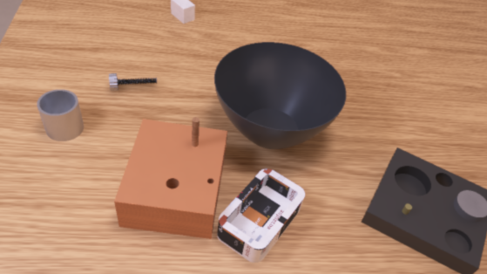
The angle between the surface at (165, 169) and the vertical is 90 degrees.
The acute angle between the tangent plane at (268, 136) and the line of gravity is 20 degrees.
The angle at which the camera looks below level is 47 degrees.
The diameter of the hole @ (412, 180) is 0.047 m.
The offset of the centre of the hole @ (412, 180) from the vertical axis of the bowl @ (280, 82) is 0.196 m.
